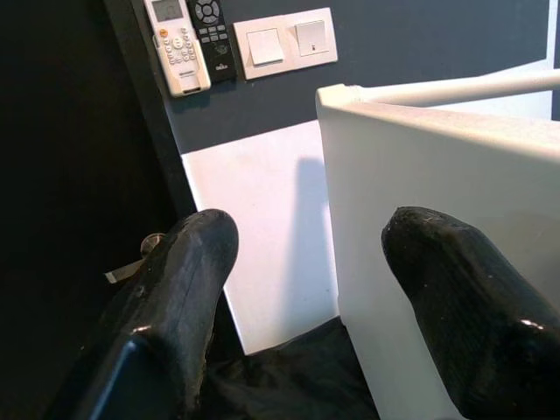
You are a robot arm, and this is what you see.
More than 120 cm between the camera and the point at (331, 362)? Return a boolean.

false

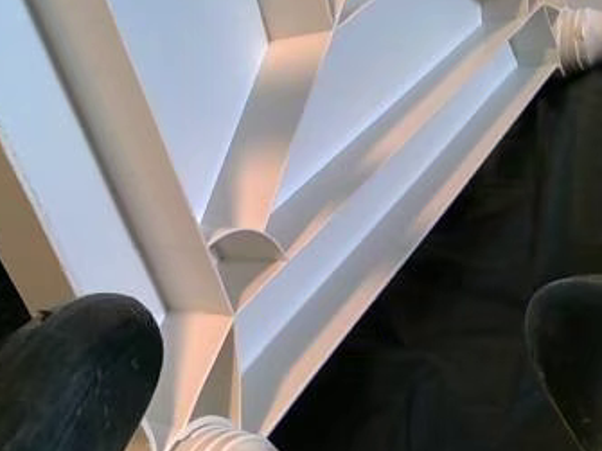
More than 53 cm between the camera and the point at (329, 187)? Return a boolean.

false

